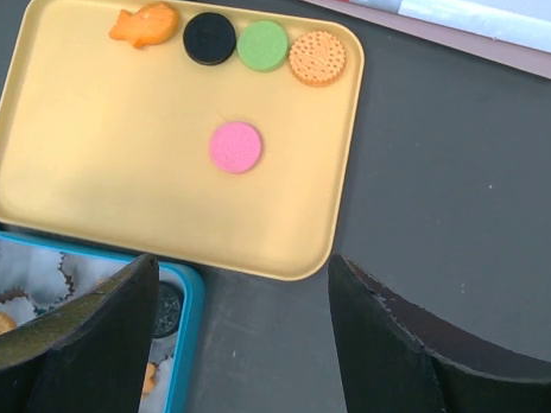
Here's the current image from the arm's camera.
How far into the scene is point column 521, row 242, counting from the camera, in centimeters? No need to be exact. 38 cm
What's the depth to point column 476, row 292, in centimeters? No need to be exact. 38 cm
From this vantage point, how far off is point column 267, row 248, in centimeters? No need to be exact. 39 cm
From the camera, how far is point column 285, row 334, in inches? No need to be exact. 15 in
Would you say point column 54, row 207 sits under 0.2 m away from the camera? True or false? false
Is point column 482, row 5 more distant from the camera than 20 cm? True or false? true
